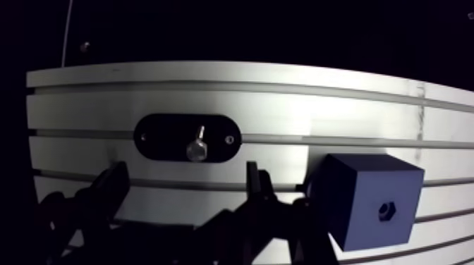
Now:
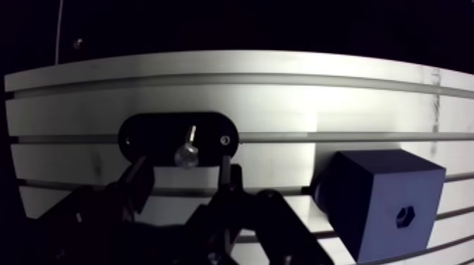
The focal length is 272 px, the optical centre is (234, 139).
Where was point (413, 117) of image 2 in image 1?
[399, 125]
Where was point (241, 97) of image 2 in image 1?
[245, 103]
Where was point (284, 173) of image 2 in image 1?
[280, 171]
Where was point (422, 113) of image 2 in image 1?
[407, 122]
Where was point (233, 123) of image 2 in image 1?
[237, 125]
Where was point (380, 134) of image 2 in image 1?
[368, 140]
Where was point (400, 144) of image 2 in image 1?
[386, 150]
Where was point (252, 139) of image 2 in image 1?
[253, 139]
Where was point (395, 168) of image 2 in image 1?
[377, 168]
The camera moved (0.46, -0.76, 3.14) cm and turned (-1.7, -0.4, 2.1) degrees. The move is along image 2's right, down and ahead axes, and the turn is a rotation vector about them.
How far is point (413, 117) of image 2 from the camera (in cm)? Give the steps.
In image 1: (399, 125)
Lens distortion: too large to triangulate
Depth ≈ 22.6 cm
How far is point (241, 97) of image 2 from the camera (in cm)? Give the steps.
In image 1: (245, 103)
Lens distortion: small
Without the rotation = (245, 103) rotated by (1.7, 0.4, -2.1) degrees = (245, 94)
Shift in x = 245 - 241 = 4 px, too small to triangulate
Depth ≈ 22.3 cm
